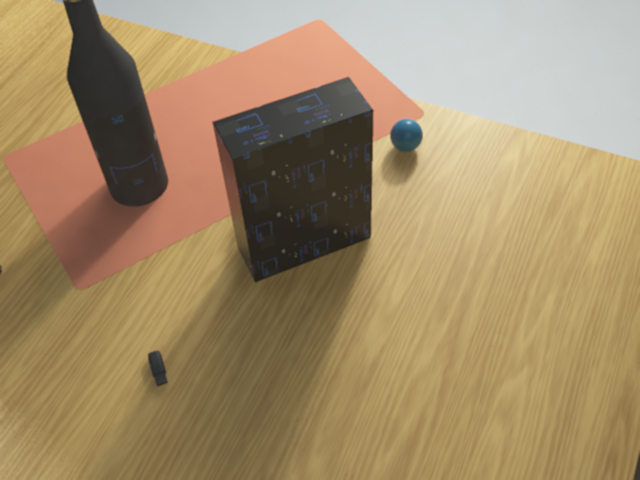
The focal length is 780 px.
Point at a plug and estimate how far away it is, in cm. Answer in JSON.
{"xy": [157, 367], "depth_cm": 82.1}
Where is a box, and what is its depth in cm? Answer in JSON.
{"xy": [299, 176], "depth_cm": 79.2}
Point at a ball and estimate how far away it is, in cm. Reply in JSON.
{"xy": [406, 135], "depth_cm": 98.2}
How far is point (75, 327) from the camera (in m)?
0.868
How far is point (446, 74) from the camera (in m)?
2.465
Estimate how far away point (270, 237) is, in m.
0.845
